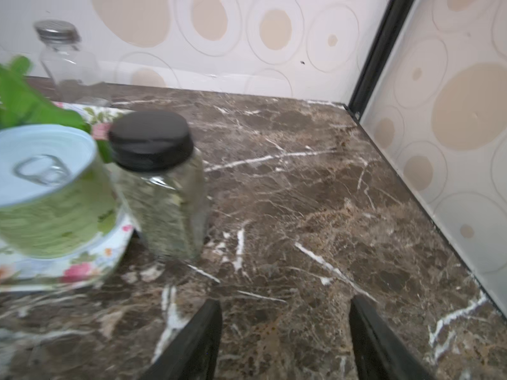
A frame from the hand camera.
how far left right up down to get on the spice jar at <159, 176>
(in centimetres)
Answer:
left: 7.0cm / up: 4.1cm
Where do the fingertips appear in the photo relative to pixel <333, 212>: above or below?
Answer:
below
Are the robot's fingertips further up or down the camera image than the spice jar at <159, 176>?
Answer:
down
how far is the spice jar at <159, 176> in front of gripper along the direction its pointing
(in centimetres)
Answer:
approx. 4.5cm
